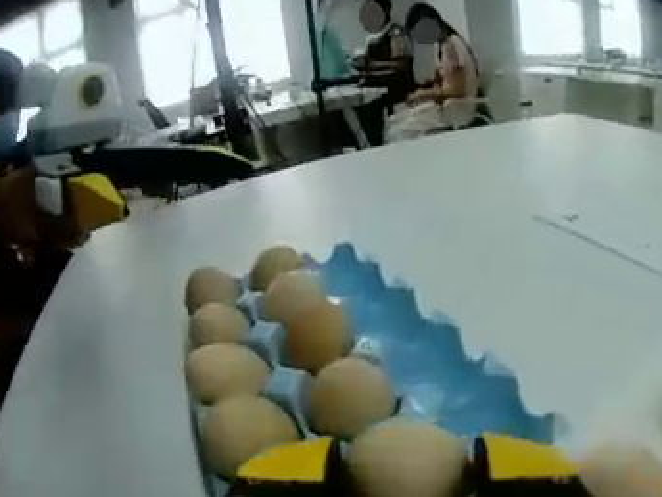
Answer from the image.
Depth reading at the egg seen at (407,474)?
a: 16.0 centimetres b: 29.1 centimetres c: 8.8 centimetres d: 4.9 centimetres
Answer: c
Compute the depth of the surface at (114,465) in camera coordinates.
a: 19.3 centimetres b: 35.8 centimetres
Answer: a
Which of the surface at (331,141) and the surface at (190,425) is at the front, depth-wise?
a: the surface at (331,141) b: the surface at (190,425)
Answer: b
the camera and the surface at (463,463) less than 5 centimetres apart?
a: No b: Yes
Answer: a
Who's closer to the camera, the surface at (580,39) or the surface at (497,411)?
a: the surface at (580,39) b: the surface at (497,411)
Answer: b
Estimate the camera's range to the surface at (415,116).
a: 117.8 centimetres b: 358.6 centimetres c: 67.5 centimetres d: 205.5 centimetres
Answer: d
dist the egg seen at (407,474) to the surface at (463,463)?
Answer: 1.9 centimetres.
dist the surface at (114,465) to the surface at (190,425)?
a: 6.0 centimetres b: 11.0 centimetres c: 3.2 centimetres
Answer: a
